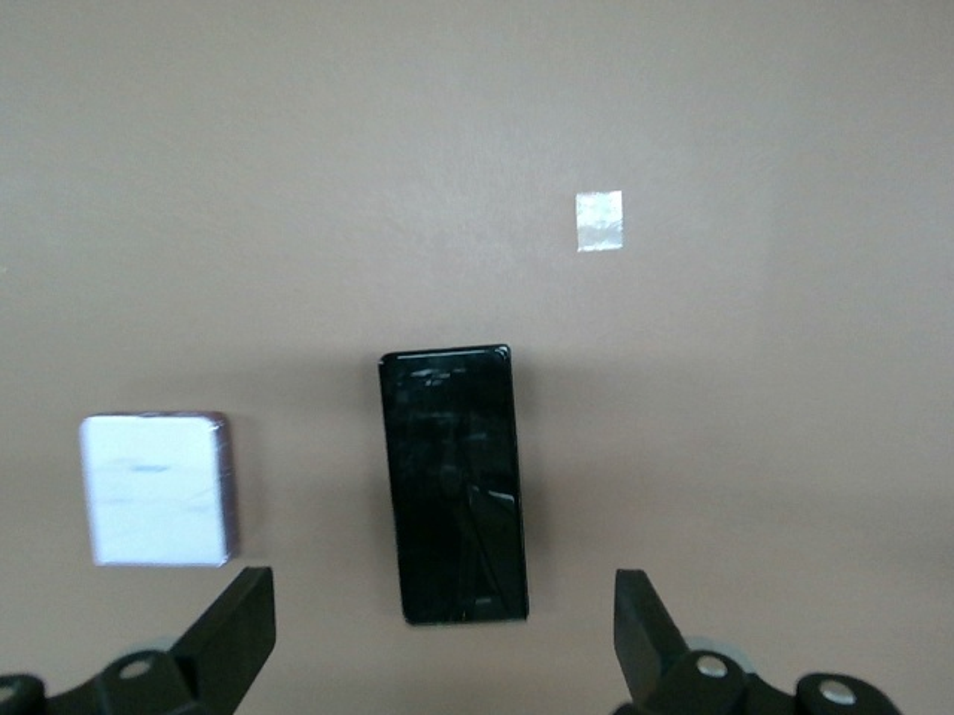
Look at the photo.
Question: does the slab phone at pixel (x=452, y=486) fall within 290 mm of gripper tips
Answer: yes

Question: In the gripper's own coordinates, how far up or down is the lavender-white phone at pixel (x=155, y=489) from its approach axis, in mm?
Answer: down by 20 mm

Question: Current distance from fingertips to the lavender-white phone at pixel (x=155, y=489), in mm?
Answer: 228 mm

